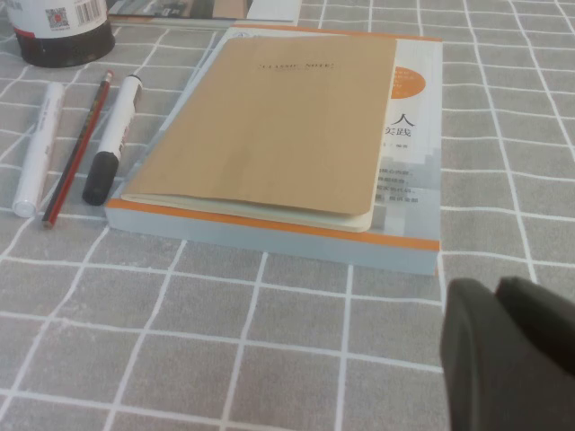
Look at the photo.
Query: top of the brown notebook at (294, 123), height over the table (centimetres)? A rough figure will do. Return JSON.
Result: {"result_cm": 3}
